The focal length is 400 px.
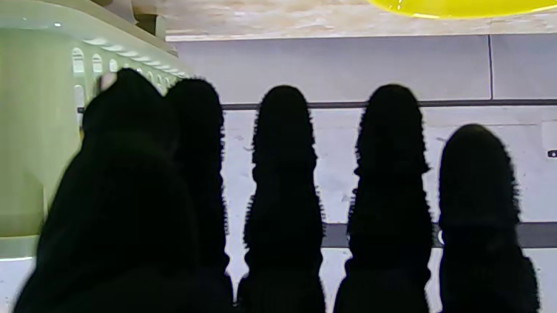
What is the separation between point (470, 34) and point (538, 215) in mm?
273

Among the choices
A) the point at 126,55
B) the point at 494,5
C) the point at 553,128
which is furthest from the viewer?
the point at 553,128

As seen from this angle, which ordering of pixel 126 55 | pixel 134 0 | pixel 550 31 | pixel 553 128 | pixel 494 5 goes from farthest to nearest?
1. pixel 553 128
2. pixel 550 31
3. pixel 134 0
4. pixel 126 55
5. pixel 494 5

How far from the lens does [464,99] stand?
542mm

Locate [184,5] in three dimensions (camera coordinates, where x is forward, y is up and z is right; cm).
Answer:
(40.0, 15.0, -9.2)

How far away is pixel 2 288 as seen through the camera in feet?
2.10

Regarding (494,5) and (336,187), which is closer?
(494,5)

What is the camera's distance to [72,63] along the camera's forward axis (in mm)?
269

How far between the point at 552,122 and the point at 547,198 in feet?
0.35

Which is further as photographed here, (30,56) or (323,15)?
(323,15)

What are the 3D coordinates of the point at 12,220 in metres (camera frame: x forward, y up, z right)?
(0.233, -0.035, -0.145)

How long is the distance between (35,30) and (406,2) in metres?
0.22

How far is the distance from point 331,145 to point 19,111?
397 millimetres

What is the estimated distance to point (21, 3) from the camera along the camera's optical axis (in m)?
0.23

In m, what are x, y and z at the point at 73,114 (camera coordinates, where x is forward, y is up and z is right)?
(0.266, 0.028, -0.130)

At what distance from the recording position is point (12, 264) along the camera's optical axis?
2.089 feet

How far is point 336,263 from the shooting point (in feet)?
1.88

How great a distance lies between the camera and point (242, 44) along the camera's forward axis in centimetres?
57.5

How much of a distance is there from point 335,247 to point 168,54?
34.6cm

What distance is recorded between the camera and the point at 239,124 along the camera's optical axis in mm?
581

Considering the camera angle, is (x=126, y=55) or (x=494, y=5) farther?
(x=126, y=55)

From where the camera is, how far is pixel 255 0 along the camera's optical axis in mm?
378

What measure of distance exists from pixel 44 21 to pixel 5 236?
0.400ft
